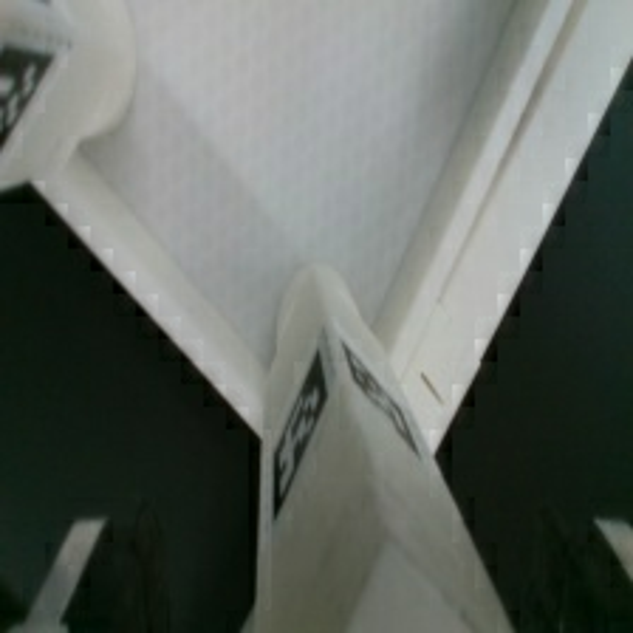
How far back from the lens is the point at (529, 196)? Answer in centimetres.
The z-distance from the camera to the point at (529, 196) is 15.6 centimetres.
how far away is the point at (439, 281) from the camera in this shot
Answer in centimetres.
The z-distance from the camera to the point at (439, 281) is 16.0 centimetres.
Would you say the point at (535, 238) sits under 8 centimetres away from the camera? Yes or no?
No
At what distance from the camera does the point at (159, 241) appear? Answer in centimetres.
The point at (159, 241) appears at a camera distance of 17.5 centimetres.
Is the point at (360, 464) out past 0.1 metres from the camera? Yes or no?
No
